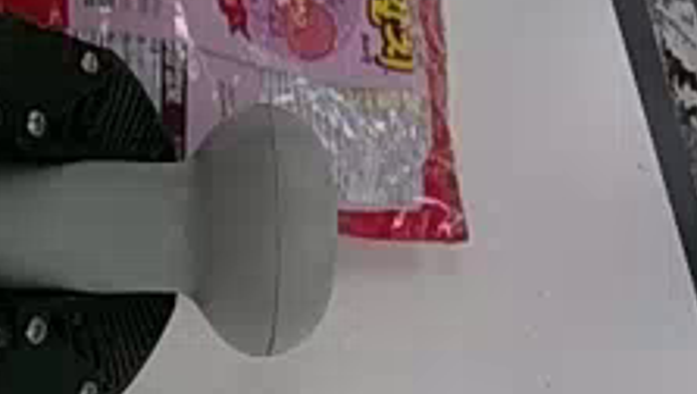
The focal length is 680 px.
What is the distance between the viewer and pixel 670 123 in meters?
2.264

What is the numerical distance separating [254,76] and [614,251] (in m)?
0.322

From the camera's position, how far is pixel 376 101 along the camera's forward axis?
329 mm

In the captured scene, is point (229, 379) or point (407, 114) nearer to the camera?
point (229, 379)

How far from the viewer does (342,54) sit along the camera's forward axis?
32.1cm

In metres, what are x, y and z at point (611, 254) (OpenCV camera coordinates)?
(0.192, 0.042, 0.485)

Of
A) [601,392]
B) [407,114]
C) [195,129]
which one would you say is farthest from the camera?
[601,392]

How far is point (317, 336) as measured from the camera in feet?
1.054

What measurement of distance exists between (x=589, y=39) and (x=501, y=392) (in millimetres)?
317

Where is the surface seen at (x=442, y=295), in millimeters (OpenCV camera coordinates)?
(53, 55, 376)

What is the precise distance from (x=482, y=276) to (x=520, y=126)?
0.121 m

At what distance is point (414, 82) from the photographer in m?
0.345

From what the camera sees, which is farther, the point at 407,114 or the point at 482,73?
the point at 482,73

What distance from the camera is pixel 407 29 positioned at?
34.7cm

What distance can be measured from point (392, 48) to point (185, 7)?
11.1 centimetres

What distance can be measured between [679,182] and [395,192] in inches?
84.43

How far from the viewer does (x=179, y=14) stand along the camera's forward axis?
0.262 m

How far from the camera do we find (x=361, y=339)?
33.6cm

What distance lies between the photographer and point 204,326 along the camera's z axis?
29.2 centimetres

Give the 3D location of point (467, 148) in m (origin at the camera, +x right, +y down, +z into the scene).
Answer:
(0.075, -0.030, 0.424)

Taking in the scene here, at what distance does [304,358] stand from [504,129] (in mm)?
222

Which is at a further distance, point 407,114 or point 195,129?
point 407,114

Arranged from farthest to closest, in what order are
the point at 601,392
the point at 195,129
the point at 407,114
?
the point at 601,392, the point at 407,114, the point at 195,129
